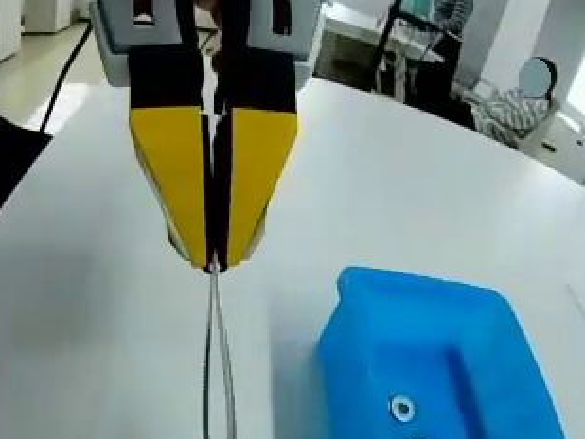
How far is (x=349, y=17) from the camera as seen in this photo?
2.266 metres

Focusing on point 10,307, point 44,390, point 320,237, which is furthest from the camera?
point 320,237

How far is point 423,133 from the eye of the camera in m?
0.628

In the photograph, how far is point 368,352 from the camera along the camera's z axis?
0.163 m

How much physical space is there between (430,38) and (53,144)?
2.095 m

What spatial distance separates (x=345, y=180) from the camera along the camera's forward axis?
396 mm

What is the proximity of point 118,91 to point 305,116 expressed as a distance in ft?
0.780

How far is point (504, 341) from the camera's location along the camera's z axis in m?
0.215

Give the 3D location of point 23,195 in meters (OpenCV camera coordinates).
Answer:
(-0.196, -0.024, 0.248)

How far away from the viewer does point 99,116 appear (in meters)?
0.374

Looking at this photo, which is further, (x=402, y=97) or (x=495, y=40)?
(x=495, y=40)

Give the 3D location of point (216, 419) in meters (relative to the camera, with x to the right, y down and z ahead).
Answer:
(-0.033, 0.093, 0.167)

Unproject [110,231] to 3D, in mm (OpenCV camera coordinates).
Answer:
(-119, 6, 245)

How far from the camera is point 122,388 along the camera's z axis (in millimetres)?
164

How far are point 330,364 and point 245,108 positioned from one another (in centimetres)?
13.9

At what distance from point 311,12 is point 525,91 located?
2.386m

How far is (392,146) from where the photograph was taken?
0.525 metres

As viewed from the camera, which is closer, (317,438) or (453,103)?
(317,438)

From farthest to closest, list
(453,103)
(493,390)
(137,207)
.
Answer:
(453,103)
(137,207)
(493,390)

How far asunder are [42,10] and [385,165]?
13.342 ft

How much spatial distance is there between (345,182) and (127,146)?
0.685ft

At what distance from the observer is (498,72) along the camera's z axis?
12.047 ft

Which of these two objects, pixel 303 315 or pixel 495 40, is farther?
pixel 495 40
